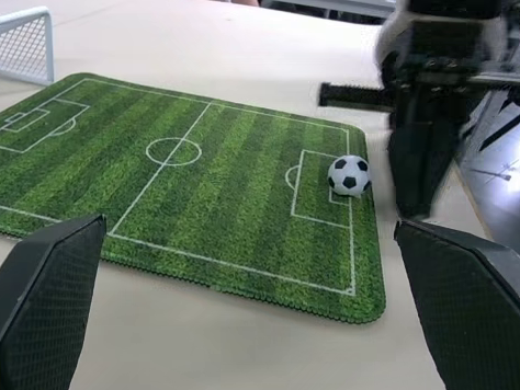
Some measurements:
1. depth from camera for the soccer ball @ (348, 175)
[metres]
0.235 metres
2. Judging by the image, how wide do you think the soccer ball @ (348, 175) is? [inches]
0.9 inches
